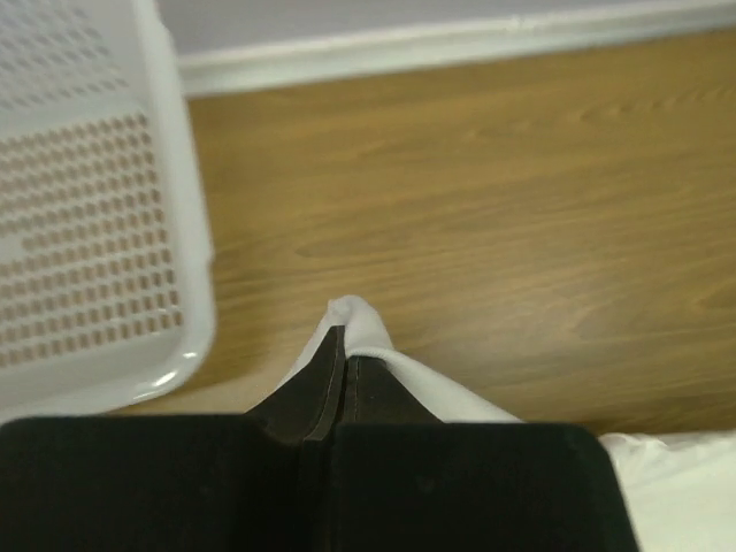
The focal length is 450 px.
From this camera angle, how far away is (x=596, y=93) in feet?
1.249

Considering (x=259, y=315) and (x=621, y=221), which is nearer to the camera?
(x=259, y=315)

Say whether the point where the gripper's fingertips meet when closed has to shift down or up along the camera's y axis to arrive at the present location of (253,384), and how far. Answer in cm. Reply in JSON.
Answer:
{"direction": "down", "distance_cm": 5.5}

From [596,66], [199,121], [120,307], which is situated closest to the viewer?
[120,307]

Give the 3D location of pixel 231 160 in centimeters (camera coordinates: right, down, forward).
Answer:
(-10.9, -9.5, 35.1)

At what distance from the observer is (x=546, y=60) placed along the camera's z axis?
0.384 m

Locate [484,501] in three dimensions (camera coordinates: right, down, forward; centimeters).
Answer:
(0.8, 1.5, 3.0)

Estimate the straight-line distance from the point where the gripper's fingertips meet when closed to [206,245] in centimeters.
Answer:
12.1

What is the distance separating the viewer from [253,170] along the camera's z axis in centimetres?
35.0

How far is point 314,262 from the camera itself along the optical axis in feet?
1.118

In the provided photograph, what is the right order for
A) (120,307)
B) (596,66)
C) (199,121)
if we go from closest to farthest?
(120,307), (199,121), (596,66)

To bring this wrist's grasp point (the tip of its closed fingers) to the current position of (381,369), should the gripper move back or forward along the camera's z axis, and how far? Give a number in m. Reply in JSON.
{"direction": "back", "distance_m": 0.045}

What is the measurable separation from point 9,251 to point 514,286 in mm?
375

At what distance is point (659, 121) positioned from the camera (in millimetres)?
380

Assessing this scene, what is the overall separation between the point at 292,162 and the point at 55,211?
179 mm

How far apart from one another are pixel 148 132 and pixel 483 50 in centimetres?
28.4

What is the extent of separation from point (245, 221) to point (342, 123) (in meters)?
0.110

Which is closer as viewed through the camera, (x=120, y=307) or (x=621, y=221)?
(x=120, y=307)

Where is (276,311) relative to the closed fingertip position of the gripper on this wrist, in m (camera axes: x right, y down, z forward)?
(-0.063, 0.003, 0.184)

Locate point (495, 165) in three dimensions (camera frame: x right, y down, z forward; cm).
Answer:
(10.0, -9.4, 36.3)

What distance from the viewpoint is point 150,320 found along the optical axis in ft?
1.065

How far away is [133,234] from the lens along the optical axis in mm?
331

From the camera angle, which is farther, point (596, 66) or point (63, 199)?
point (596, 66)

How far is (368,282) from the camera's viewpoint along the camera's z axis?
34.0 cm

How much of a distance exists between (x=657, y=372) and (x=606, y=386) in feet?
0.141

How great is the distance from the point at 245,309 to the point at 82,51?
208 mm

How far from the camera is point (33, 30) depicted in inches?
11.17
